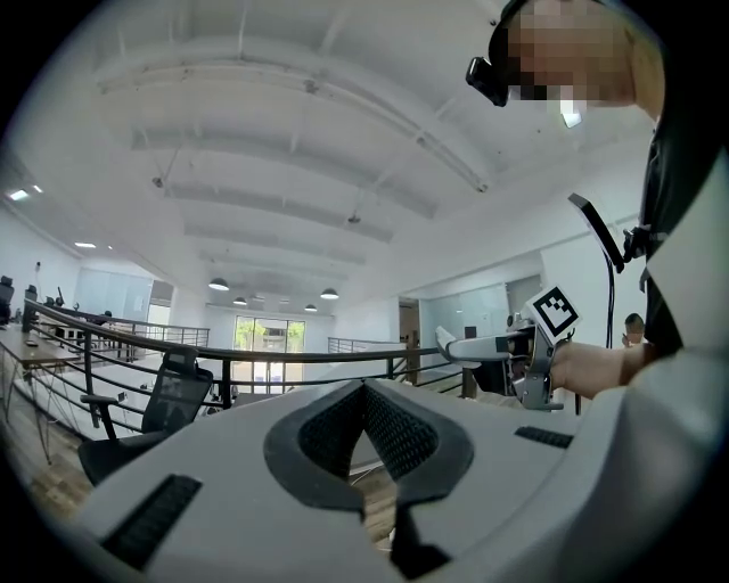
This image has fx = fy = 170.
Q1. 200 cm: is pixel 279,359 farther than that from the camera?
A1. no

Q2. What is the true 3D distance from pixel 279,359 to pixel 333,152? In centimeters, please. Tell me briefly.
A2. My estimate is 292 cm.

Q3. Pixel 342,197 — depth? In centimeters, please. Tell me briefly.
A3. Somewhere near 331 cm.

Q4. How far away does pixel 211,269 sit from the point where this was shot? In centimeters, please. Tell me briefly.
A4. About 528 cm.

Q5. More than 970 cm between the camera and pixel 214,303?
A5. no

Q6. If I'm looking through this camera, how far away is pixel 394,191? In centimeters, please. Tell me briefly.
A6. Approximately 299 cm.

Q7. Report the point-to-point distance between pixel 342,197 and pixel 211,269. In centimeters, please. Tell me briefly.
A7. Looks like 587 cm.

